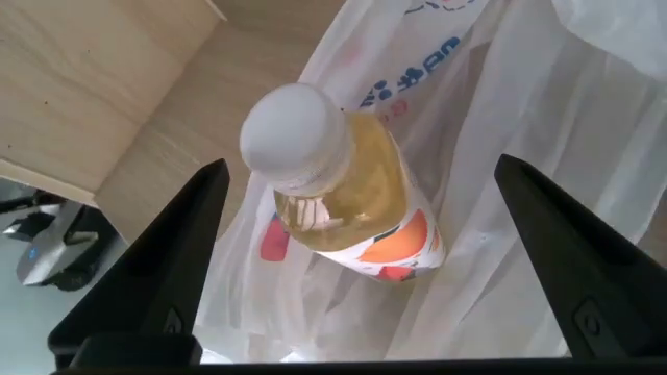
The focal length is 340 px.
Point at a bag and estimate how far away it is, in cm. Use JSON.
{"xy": [483, 82], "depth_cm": 27.2}
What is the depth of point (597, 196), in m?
0.191
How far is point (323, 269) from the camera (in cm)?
26.5
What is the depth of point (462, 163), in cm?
26.1
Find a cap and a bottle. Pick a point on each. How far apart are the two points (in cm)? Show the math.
Cap: pixel (297, 144), depth ≈ 10.9 cm
Bottle: pixel (352, 209), depth ≈ 13.5 cm
Difference in the image plane ≈ 3.0 cm
Depth difference = 13.5 - 10.9 = 2.6 cm
Total distance = √(difference in the image plane² + depth difference²) = √(3.0² + 2.6²) = 4.0 cm
